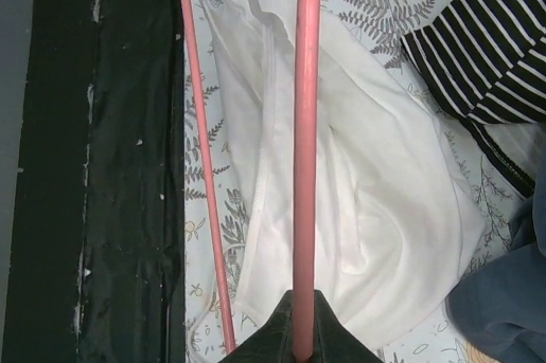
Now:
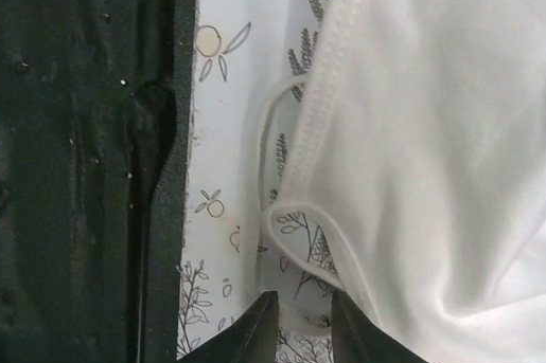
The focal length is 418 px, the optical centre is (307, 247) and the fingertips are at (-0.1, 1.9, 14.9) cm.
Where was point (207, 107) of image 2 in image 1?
[191, 251]
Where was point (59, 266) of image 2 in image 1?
[129, 334]
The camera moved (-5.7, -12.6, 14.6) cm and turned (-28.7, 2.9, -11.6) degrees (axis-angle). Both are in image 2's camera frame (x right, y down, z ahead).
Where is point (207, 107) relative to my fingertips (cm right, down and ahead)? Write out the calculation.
Same point in image 1: (191, 251)
Lens distortion: small
Without the rotation = (191, 251) rotated by (28.7, -2.9, 11.6) degrees = (174, -9)
Disparity in y = -9 - 107 = -116 px
Pixels from centre = -9 - 247 = -256 px
Depth = (focal length * move down - pixels from centre * move ahead) / disparity = (418 * (-12.6) - (-256) * 14.6) / (-116) = (-5266.8 - (-3737.6)) / (-116) = -1529.2 / (-116) = 13.2 cm
Right of the camera = (x - centre x) * depth / focal length = (207 - 307) * 13.2 / 418 = -3.2 cm
Down from the camera = (y - centre y) * depth / focal length = (107 - 247) * 13.2 / 418 = -4.4 cm
From the fingertips = (right, down, depth) - fingertips = (-3.2, -4.4, 13.2) - (-0.1, 1.9, 14.9) = (-3.1, -6.3, -1.7) cm
Is that point where the fingertips would close? no
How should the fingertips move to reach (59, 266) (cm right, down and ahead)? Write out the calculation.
Same point in image 1: (129, 334)
Lens distortion: small
Without the rotation = (129, 334) rotated by (28.7, -2.9, 11.6) degrees = (102, 77)
Disparity in y = 77 - 266 = -189 px
Pixels from centre = 77 - 247 = -170 px
Depth = (focal length * move down - pixels from centre * move ahead) / disparity = (418 * (-12.6) - (-170) * 14.6) / (-189) = (-5266.8 - (-2482)) / (-189) = -2784.8 / (-189) = 14.7 cm
Right of the camera = (x - centre x) * depth / focal length = (59 - 307) * 14.7 / 418 = -8.7 cm
Down from the camera = (y - centre y) * depth / focal length = (266 - 247) * 14.7 / 418 = 0.7 cm
From the fingertips = (right, down, depth) - fingertips = (-8.7, 0.7, 14.7) - (-0.1, 1.9, 14.9) = (-8.6, -1.2, -0.2) cm
Is that point where the fingertips would close? no
